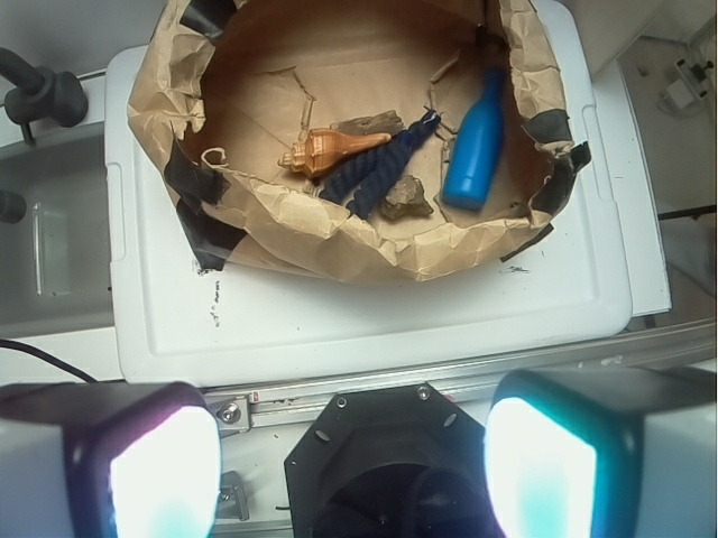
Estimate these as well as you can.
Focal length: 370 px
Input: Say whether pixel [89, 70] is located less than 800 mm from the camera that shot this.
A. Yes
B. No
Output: A
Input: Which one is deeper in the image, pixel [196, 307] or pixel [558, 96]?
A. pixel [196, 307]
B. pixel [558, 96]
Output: A
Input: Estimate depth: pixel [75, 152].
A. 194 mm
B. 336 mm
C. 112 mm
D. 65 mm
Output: B
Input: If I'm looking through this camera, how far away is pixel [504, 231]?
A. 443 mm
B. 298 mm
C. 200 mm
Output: C
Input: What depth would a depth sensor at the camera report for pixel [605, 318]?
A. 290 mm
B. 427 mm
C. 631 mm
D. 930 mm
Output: A
